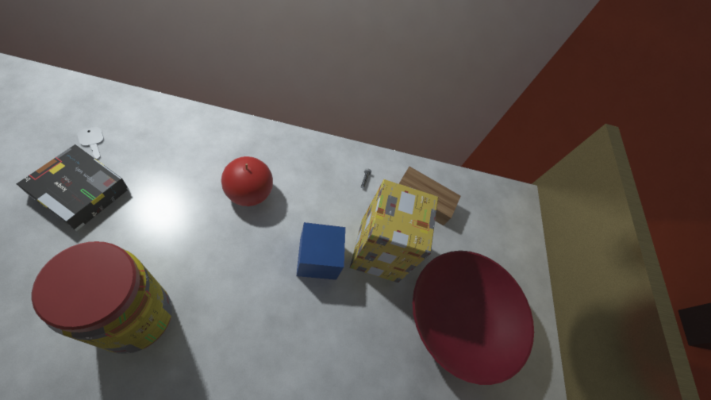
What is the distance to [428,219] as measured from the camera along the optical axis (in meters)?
0.421

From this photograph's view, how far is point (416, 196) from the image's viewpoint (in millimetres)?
433

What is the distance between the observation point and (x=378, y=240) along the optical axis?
0.404 meters

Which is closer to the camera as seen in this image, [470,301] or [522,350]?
[522,350]

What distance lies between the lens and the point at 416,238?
40.6 cm

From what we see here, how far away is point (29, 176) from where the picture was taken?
0.433 m

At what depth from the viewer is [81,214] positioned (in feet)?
1.419

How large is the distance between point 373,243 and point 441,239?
0.172 m

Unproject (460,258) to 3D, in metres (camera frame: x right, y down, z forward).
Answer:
(0.142, 0.079, 0.500)

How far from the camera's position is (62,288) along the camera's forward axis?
29.2 centimetres

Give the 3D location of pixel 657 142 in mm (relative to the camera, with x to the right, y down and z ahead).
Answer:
(1530, -292, 1877)

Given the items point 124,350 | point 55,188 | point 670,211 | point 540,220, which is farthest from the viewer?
point 670,211

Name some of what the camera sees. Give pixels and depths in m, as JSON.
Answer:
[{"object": "bowl", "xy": [473, 317], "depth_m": 0.495}, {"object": "box", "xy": [74, 186], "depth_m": 0.439}, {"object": "block", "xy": [321, 251], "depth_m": 0.442}, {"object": "jar", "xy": [101, 298], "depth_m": 0.295}]

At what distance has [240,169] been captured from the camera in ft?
1.513

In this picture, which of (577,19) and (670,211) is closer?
(577,19)

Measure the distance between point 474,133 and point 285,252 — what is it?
63.5cm

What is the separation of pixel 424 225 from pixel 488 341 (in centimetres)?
19.4

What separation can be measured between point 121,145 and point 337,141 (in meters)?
0.304
